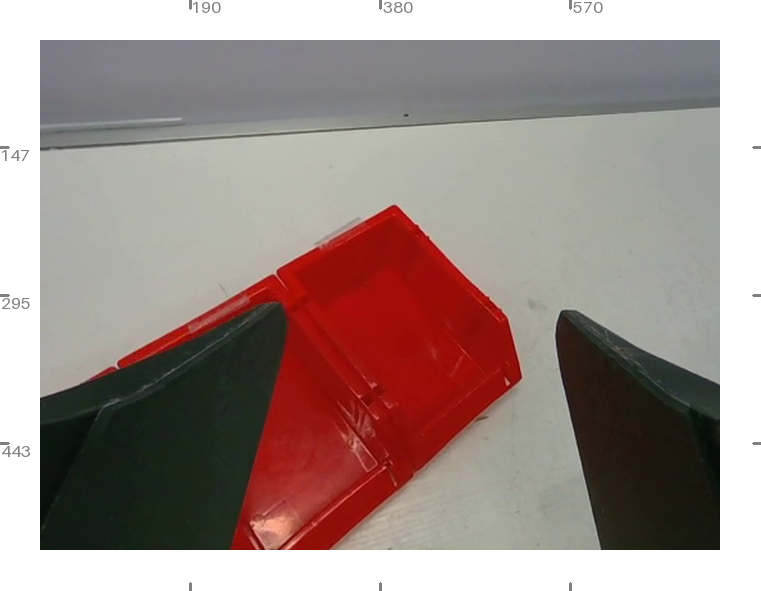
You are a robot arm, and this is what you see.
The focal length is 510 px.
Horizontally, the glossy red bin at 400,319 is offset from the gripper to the left.
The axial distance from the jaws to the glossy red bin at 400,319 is 17 cm.
